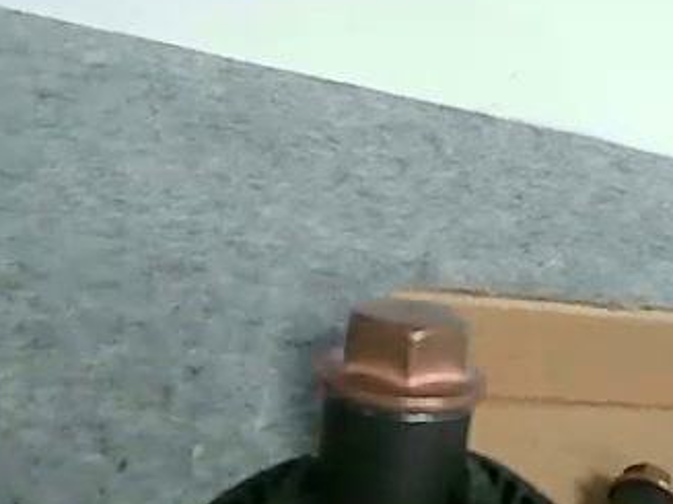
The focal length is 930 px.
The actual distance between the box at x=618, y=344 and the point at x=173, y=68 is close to 25 cm.
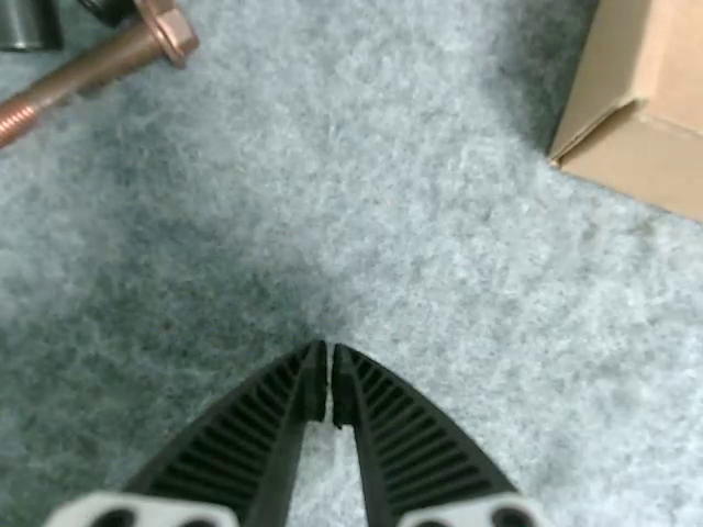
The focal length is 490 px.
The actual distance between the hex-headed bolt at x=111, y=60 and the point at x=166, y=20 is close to 2 cm.
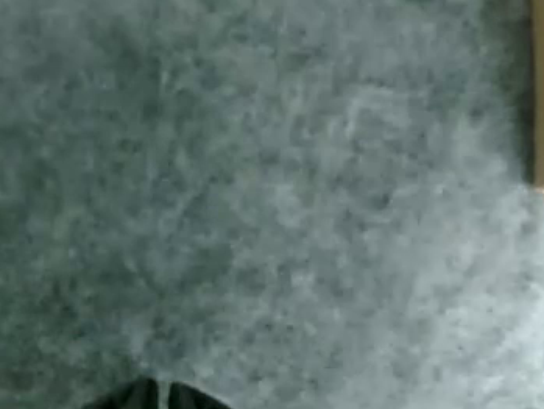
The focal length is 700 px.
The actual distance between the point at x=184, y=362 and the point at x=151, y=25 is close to 7 cm.
